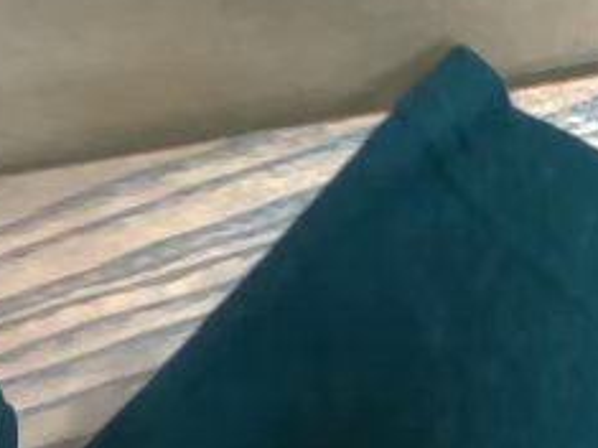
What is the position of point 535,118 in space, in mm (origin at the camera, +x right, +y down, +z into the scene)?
(51, -23, 174)

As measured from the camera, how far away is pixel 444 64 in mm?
172

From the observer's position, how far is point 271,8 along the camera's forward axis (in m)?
0.148

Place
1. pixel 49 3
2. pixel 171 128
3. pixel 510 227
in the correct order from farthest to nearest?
1. pixel 171 128
2. pixel 510 227
3. pixel 49 3

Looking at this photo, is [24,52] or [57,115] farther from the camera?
[57,115]

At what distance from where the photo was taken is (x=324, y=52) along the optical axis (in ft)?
0.538

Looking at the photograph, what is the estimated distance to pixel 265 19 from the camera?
0.152 metres

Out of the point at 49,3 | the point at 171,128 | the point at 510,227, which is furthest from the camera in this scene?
the point at 171,128

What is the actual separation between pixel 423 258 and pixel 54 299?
0.250 feet

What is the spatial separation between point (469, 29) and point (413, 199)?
0.037 m

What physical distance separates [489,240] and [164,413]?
0.070 metres

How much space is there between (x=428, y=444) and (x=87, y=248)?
8.2 cm

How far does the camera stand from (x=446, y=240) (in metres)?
0.165

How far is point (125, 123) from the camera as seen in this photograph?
18.0cm

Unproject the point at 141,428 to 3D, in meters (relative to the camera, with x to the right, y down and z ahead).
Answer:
(-0.029, 0.038, 0.164)

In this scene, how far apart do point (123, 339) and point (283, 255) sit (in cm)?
3.6

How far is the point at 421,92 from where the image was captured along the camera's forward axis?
0.569 ft

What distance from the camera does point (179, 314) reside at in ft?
0.572

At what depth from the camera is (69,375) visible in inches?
6.84

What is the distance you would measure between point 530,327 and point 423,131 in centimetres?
4.6

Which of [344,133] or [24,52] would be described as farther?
[344,133]

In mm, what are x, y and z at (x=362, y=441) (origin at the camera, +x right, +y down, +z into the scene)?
(12, 39, 155)
